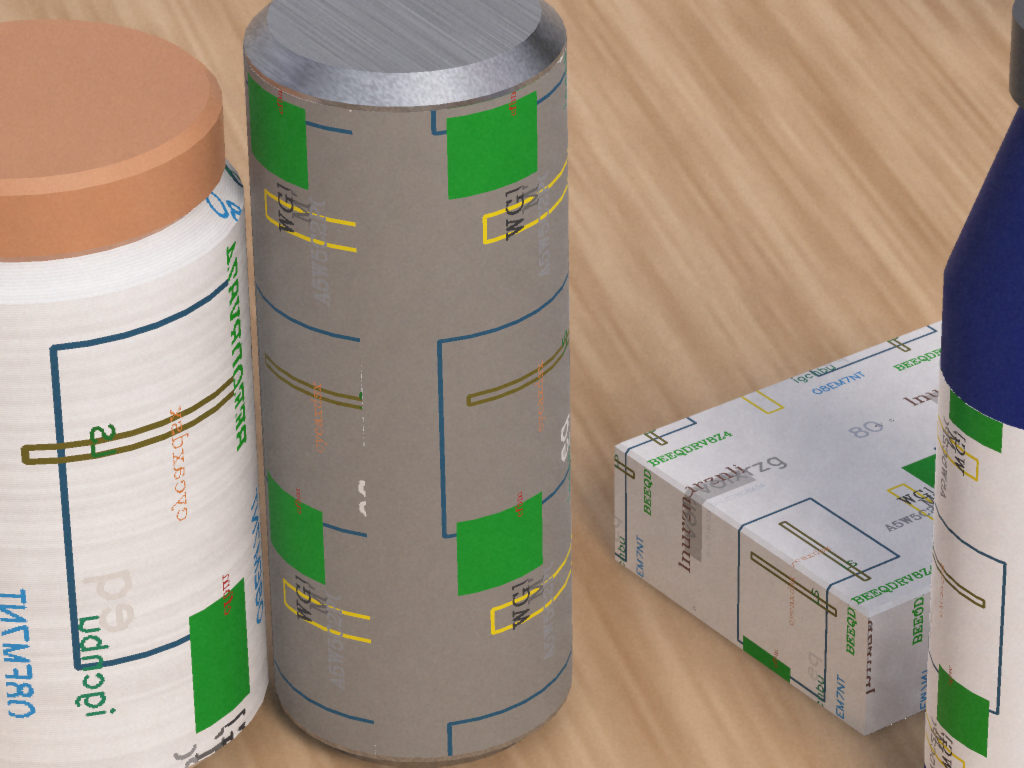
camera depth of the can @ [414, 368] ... 70.8cm.
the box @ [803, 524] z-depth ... 77.1cm.
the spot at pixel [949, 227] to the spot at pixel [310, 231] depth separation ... 22.5cm.
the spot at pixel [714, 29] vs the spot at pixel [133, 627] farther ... The spot at pixel [714, 29].
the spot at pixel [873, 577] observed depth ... 75.5cm.
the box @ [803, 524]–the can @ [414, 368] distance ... 9.7cm.
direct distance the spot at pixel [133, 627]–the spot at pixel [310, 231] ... 7.6cm.
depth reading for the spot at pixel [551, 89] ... 70.0cm.
